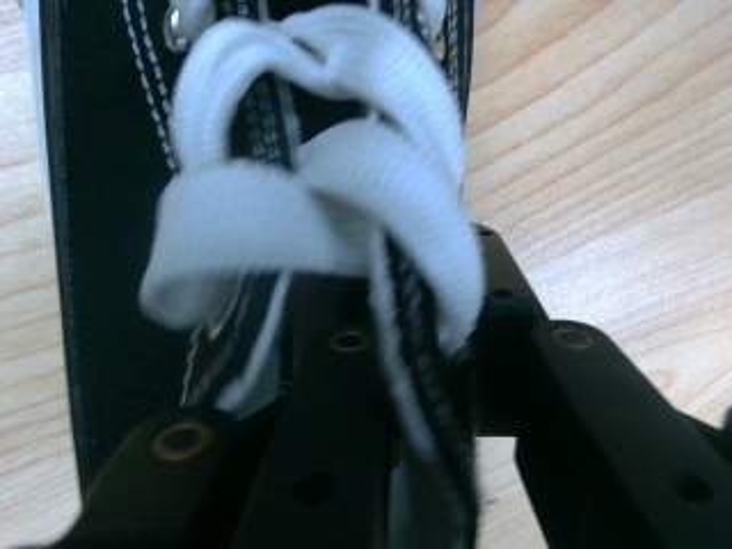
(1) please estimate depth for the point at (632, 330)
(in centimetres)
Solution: Its depth is about 14.3 cm.
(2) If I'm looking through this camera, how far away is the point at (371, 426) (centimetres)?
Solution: It's 6.1 cm away.
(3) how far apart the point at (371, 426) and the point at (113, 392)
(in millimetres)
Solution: Roughly 64 mm in a straight line.
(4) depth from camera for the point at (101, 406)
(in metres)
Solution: 0.100 m, roughly.
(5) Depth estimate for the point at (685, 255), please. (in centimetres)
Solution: I'd say 14.5 cm.
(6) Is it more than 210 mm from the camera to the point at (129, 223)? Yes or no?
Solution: no
